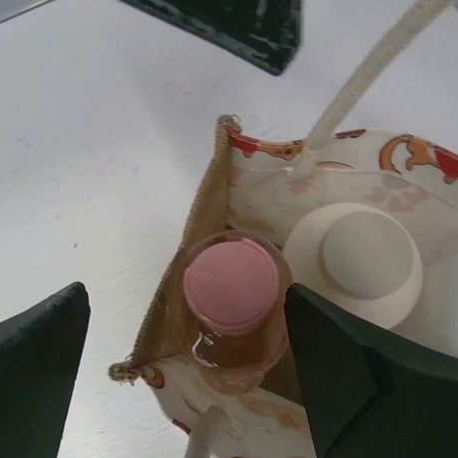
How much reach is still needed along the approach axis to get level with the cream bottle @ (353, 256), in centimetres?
2.2 centimetres

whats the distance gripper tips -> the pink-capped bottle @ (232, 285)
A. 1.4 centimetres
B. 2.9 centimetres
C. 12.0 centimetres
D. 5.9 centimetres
B

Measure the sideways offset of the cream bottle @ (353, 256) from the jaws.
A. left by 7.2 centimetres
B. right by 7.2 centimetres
B

